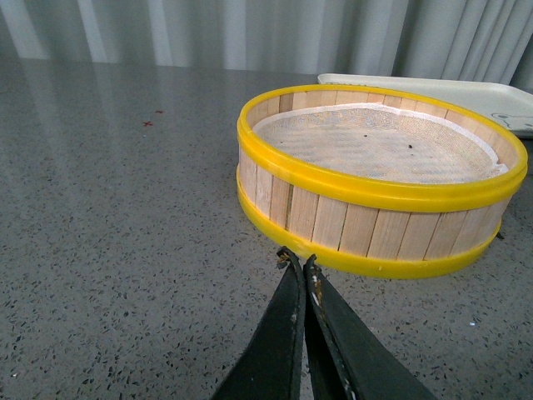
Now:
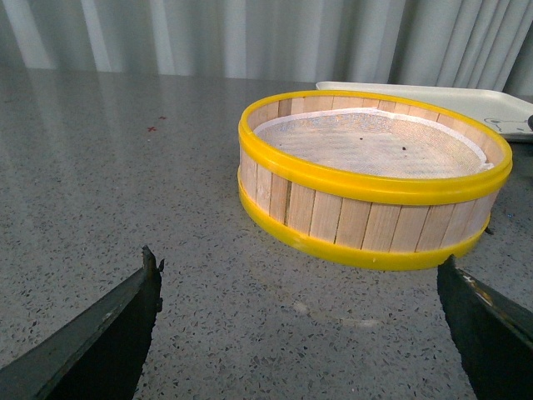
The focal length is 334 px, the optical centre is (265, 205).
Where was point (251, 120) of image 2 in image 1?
[250, 116]
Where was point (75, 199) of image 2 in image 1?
[66, 200]
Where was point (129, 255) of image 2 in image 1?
[121, 261]
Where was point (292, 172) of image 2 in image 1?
[294, 175]
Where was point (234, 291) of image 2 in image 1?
[232, 301]
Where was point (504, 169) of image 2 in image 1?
[518, 173]
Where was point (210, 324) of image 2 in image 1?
[206, 339]
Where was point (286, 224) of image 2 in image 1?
[287, 229]
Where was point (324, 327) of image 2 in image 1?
hidden
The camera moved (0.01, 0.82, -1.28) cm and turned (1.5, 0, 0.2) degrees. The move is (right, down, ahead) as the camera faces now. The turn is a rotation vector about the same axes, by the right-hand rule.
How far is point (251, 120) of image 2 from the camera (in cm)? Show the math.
Same point in image 1: (250, 116)
Lens distortion: small
Without the rotation = (250, 116) rotated by (-1.5, 0, -0.2) degrees = (250, 125)
Disparity in y = 125 - 120 = 5 px, too small to triangulate
Depth ~ 29.4 cm
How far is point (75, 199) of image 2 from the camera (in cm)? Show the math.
Same point in image 1: (66, 200)
Lens distortion: small
Without the rotation = (66, 200) rotated by (-1.5, 0, -0.2) degrees = (66, 209)
Disparity in y = 209 - 199 = 10 px
Pixels from centre = 209 - 205 = 4 px
Depth = (focal length * move down - pixels from centre * move ahead) / disparity = (334 * 0.82 - 4 * (-1.28)) / 10 = (273.88 - (-5.12)) / 10 = 279 / 10 = 27.9 cm
